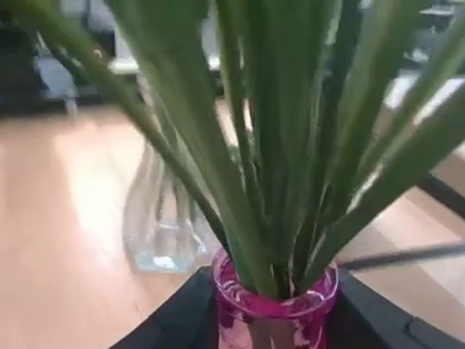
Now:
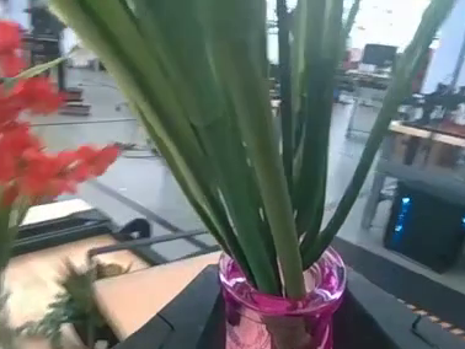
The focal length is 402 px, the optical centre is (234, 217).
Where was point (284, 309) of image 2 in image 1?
moved
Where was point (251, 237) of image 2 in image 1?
moved
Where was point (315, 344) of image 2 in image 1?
on the gripper
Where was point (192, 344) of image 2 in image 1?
on the gripper
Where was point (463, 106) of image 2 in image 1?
out of view
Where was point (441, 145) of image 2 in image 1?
out of view
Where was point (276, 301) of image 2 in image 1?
moved
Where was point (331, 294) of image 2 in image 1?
on the gripper
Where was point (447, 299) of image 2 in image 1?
out of view
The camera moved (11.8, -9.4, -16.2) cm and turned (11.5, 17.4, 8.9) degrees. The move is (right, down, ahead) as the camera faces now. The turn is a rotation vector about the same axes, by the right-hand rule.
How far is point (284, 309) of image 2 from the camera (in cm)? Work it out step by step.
Match in image 1: it moved, so can't triangulate
Estimated depth ≈ 8.5 cm
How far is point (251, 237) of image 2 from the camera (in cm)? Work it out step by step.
Match in image 1: it moved, so can't triangulate
Estimated depth ≈ 7.9 cm
